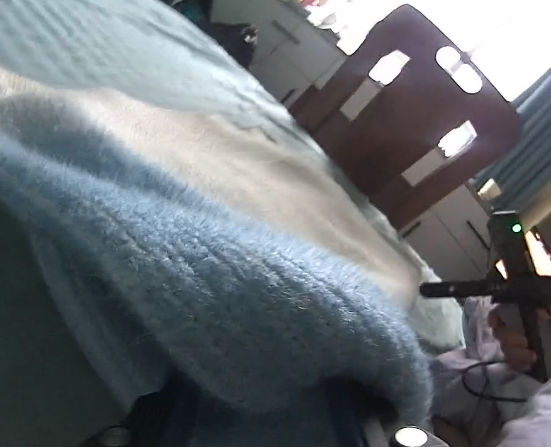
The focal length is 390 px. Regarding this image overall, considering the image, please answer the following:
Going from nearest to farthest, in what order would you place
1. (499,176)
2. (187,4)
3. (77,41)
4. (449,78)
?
(77,41), (449,78), (187,4), (499,176)

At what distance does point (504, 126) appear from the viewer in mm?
842

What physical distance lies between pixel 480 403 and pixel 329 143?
2.556 ft

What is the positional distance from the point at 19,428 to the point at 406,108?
1.027m

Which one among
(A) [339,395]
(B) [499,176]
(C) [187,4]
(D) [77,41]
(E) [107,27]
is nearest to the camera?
(A) [339,395]

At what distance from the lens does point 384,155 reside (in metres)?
1.039

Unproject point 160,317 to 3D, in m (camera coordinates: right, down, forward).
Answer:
(-0.029, 0.023, 0.093)

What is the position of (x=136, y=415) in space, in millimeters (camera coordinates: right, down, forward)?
(-33, 45, 79)

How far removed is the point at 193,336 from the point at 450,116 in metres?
1.000

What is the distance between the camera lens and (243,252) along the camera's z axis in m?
0.103

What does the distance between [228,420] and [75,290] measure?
6.7cm

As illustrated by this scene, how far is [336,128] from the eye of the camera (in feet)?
3.362

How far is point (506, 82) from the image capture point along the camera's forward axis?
1.674m

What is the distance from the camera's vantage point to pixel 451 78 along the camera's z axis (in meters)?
0.853

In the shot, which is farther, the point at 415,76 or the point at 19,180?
the point at 415,76

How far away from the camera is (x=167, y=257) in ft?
0.325

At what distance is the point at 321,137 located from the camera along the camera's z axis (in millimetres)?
1044

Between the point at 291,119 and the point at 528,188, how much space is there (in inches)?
56.64

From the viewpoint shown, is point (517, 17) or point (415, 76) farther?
point (517, 17)

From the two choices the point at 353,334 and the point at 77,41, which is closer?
the point at 353,334

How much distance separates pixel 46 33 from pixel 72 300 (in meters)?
0.367

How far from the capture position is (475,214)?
5.338 ft

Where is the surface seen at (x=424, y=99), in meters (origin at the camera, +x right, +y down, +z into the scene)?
(0.386, -0.327, 0.920)
